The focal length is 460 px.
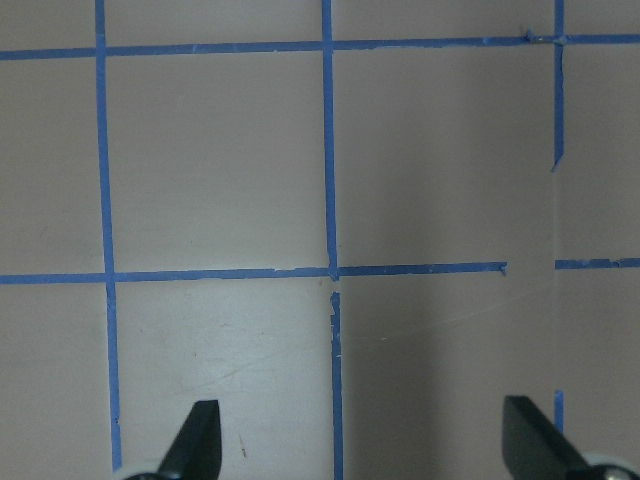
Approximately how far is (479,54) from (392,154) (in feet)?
0.455

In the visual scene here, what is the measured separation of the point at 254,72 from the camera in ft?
1.602

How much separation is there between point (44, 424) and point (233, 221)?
30.2 centimetres

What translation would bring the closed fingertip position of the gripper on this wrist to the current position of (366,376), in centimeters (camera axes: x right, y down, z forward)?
(3.5, 8.8, 33.9)

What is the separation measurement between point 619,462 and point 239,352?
430 millimetres

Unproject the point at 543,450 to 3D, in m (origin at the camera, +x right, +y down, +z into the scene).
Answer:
(0.056, 0.053, 0.118)

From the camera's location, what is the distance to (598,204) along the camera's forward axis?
492 millimetres

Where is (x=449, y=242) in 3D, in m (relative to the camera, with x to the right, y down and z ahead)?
(0.135, 0.001, 0.494)

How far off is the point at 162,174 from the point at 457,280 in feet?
1.094

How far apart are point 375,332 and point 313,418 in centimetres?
11.5

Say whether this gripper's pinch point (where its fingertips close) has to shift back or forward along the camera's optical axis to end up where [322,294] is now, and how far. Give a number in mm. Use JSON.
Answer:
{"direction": "forward", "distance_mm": 336}

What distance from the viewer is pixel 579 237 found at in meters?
0.494

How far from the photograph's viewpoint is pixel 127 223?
494mm

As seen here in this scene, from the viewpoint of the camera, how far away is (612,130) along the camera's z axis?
1.607 feet

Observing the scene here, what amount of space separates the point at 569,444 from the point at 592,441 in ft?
1.576

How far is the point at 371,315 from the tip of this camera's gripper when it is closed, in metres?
0.340

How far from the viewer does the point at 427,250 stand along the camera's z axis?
495 millimetres

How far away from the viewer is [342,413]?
50.1 centimetres

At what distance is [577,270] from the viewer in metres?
0.495

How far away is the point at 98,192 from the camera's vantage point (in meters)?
0.493

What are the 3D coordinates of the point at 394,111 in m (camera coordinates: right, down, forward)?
(0.076, -0.138, 0.490)

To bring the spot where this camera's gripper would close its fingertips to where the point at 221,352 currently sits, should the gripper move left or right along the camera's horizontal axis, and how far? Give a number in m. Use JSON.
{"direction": "left", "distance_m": 0.121}
